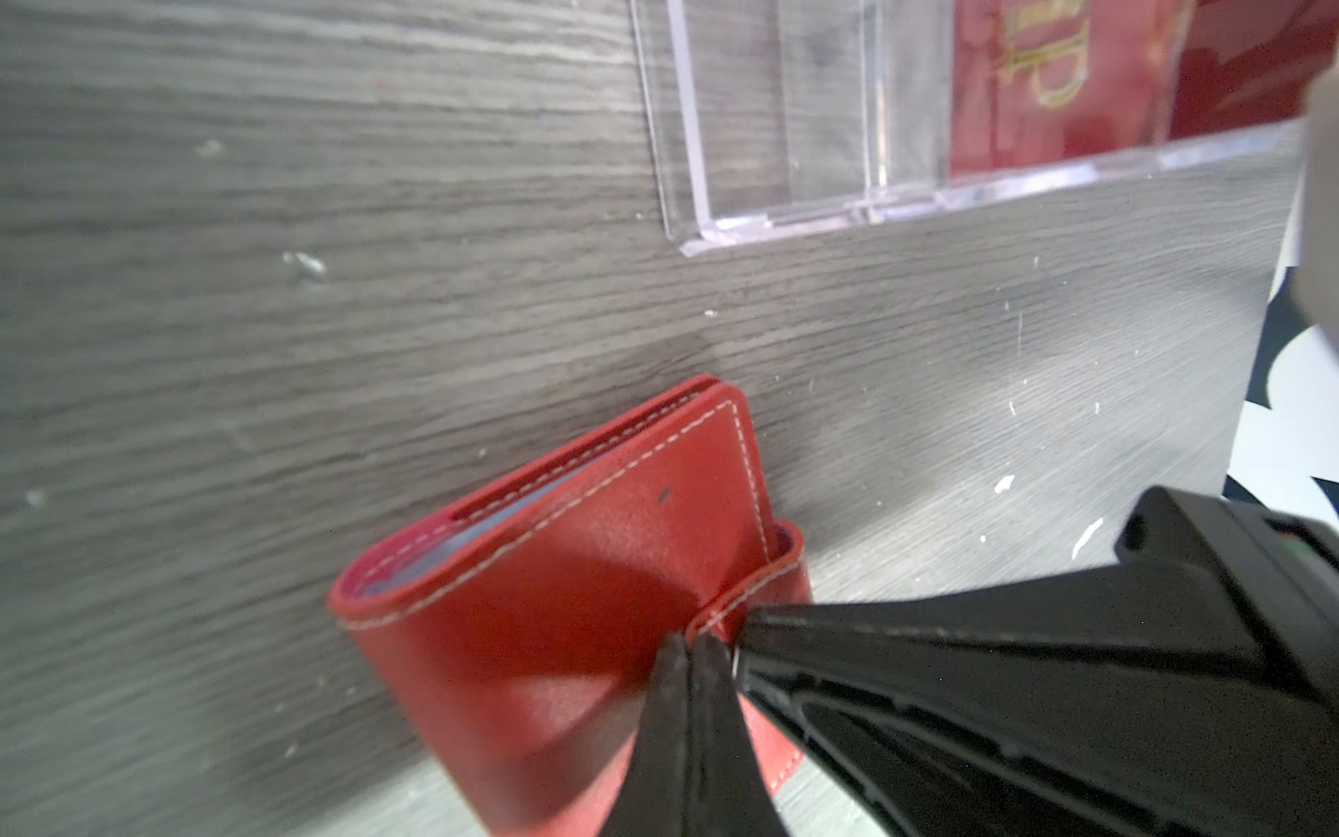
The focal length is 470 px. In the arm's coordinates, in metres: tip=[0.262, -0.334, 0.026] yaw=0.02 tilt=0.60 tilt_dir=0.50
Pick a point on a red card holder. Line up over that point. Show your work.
Red card holder: pixel (509, 612)
Spot straight below the gripper: (638, 624)
Offset right in the image ≈ -0.032 m
Offset up in the image ≈ 0.025 m
Image right, in the arm's axes = (cos(yaw), sin(yaw)) = (cos(0.02), sin(0.02)) = (1.000, 0.020)
Image up, in the arm's axes = (-sin(yaw), cos(yaw)) = (-0.020, 1.000)
Move = offset right × image right + offset up × image up = -0.032 × (1.000, 0.020) + 0.025 × (-0.020, 1.000) = (-0.033, 0.024) m
Target = tip + move = (0.262, -0.334) + (-0.033, 0.024) = (0.229, -0.310) m
Distance to move = √((-0.033)² + 0.024²) = 0.041 m
Lined up before moving (within 0.02 m)? 0.041 ≥ 0.02, so no
